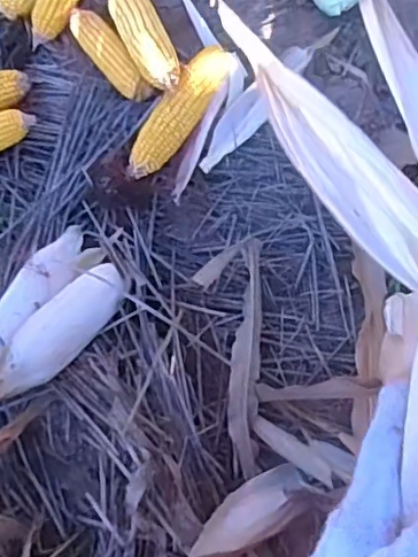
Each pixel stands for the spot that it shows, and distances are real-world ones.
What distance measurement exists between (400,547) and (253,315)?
487 millimetres

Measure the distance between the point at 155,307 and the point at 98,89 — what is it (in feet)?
1.049

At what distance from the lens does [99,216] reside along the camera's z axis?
83.3 cm

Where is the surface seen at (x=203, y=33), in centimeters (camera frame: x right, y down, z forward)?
(-0.6, -32.9, 86.0)

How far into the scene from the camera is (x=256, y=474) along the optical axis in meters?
0.698

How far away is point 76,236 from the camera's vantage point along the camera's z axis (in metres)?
0.824

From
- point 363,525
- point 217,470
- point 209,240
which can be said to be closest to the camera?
point 363,525

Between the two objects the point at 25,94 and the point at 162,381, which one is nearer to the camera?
the point at 162,381

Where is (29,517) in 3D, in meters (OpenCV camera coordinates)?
(-0.204, 0.273, 0.750)

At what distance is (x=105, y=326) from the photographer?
0.762 m

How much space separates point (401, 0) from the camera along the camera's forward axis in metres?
0.897

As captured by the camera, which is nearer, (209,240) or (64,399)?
(64,399)

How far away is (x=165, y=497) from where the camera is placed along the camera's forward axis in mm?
631

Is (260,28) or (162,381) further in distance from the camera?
(260,28)

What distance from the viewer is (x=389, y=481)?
30.9 centimetres

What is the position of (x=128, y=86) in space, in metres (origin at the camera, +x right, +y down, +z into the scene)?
(-0.105, -0.251, 0.843)

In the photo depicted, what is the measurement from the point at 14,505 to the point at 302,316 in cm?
40.1

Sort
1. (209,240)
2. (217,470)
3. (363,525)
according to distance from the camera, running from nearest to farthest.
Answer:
1. (363,525)
2. (217,470)
3. (209,240)

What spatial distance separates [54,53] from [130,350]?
1.457ft

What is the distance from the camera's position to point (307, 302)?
0.771m

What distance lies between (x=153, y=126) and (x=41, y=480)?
0.439 meters

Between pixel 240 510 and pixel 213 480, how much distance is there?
0.143 ft

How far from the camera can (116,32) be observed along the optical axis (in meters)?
0.855
